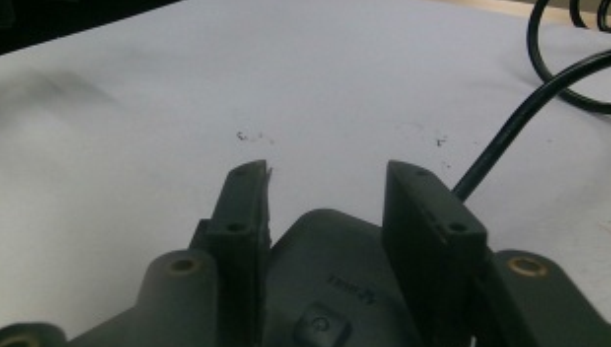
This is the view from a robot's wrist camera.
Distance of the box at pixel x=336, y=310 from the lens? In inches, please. Maybe 4.5 in.
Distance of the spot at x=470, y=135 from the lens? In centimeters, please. It's roughly 27.2 cm from the lens.
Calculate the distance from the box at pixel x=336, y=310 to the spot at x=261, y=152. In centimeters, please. They're about 17.5 cm apart.
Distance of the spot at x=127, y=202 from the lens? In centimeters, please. I'd say 25.0 cm.
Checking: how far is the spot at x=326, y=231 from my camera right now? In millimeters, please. 137 mm, roughly.
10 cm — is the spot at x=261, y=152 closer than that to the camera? no
